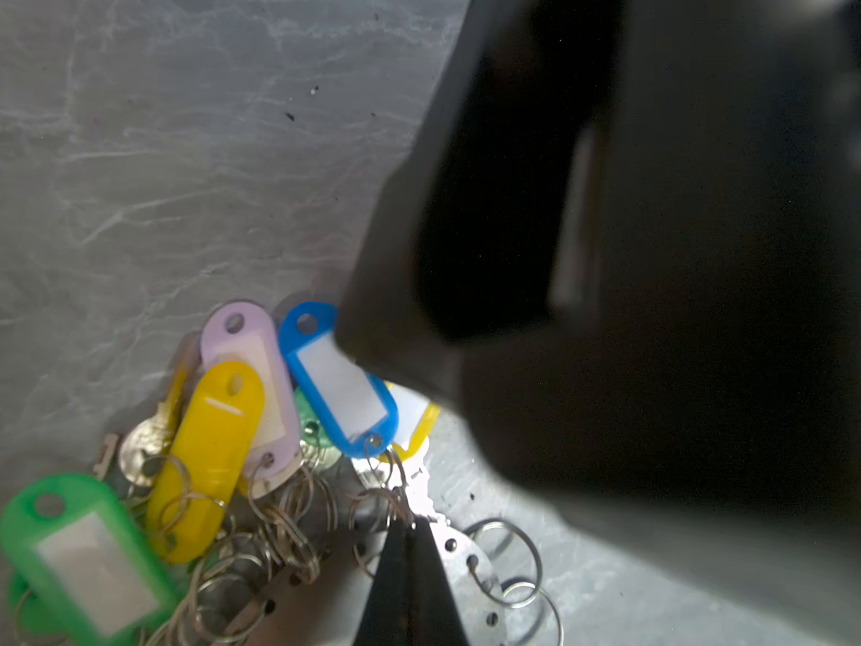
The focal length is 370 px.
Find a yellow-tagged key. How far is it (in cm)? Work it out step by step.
Position in the image: (218, 428)
Endpoints: (170, 448), (239, 475)
Size in pixels = √((239 − 170)² + (475 − 448)²) = 74 px
Physical size ≈ 2.0 cm
Distance from the camera = focal length × physical size ÷ size in pixels = 370 × 2.0 ÷ 74 = 10.0 cm
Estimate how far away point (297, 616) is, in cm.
10.3
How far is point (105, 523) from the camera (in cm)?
9.0
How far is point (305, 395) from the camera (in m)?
0.113
